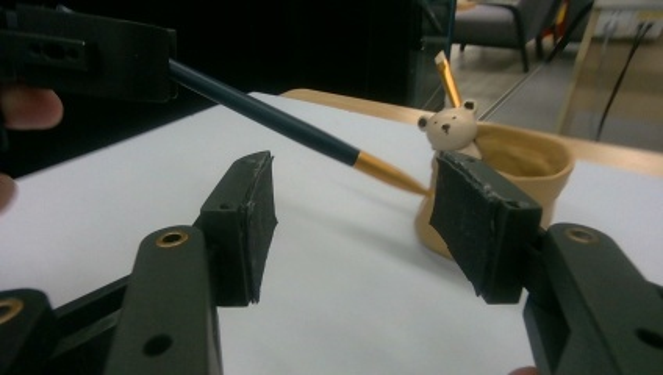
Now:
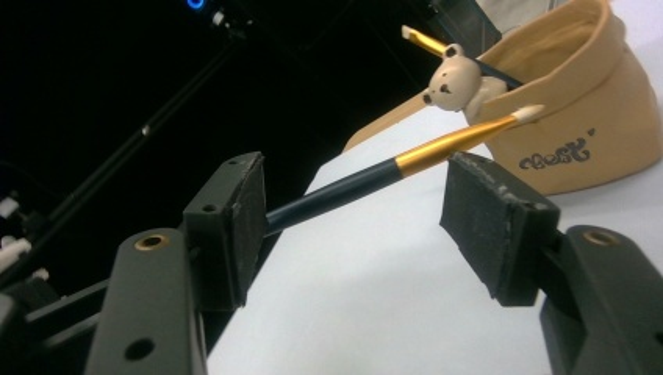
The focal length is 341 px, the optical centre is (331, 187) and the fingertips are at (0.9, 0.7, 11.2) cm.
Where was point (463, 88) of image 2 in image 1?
[458, 138]
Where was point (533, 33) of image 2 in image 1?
[513, 138]
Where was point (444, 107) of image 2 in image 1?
[432, 139]
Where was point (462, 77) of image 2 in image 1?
[463, 130]
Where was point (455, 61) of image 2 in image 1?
[467, 115]
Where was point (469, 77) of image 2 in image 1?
[468, 134]
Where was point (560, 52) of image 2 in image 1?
[516, 164]
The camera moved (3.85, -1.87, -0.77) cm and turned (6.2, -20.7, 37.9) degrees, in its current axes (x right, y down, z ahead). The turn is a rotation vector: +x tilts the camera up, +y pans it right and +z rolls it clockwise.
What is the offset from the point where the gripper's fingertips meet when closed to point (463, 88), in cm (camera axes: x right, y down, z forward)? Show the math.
Match in image 1: (458, 138)
Lens distortion: small
Corrected for the turn = (458, 138) rotated by (-6.2, 20.7, -37.9) degrees = (551, 44)
Disparity in x = 551 - 463 = 88 px
Pixels from centre = 551 - 331 = 220 px
Depth = (focal length * move right - pixels from centre * move ahead) / disparity = (341 * 3.85 - 220 * (-0.77)) / 88 = (1312.85 - (-169.4)) / 88 = 1482.25 / 88 = 16.8 cm
Right of the camera = (x - centre x) * depth / focal length = (463 - 331) * 16.8 / 341 = 6.5 cm
Down from the camera = (y - centre y) * depth / focal length = (88 - 187) * 16.8 / 341 = -4.9 cm
From the fingertips = (right, down, depth) - fingertips = (6.5, -4.9, 16.8) - (0.9, 0.7, 11.2) = (5.6, -5.6, 5.6) cm
Between the fingers? no
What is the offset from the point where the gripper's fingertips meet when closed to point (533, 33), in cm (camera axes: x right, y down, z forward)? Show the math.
Match in image 1: (513, 138)
Lens distortion: small
Corrected for the turn = (513, 138) rotated by (-6.2, 20.7, -37.9) degrees = (613, -7)
Disparity in x = 613 - 533 = 80 px
Pixels from centre = 613 - 331 = 282 px
Depth = (focal length * move right - pixels from centre * move ahead) / disparity = (341 * 3.85 - 282 * (-0.77)) / 80 = (1312.85 - (-217.14)) / 80 = 1529.99 / 80 = 19.1 cm
Right of the camera ~ 11.5 cm
Down from the camera ~ -8.7 cm
From the fingertips = (right, down, depth) - fingertips = (11.5, -8.7, 19.1) - (0.9, 0.7, 11.2) = (10.6, -9.4, 7.9) cm
Between the fingers? no
